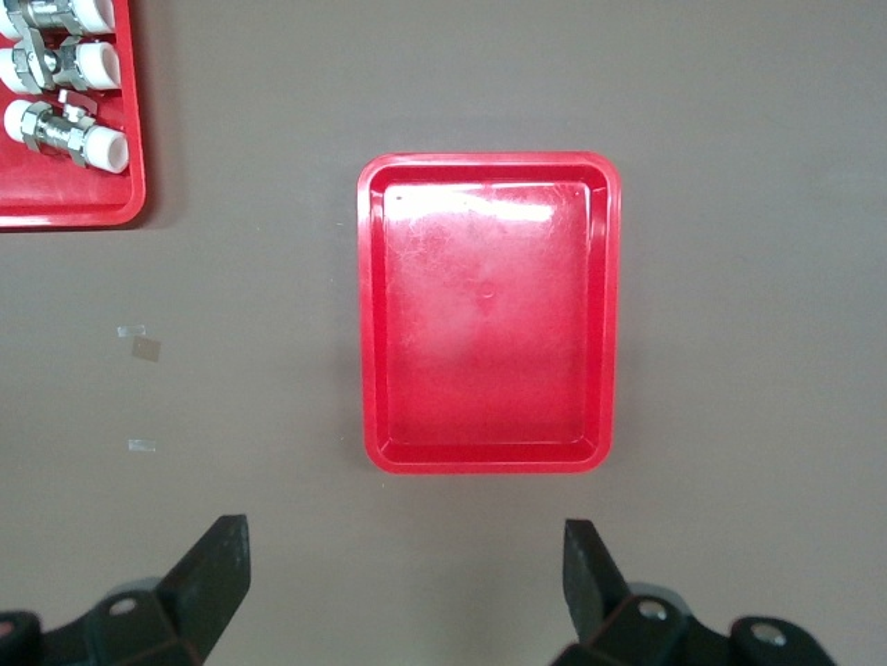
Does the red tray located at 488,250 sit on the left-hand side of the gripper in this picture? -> No.
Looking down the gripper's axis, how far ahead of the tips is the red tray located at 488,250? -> 42.0 cm.
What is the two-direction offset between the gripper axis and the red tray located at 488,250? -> 5.9 cm to the right; 10.2 cm up.
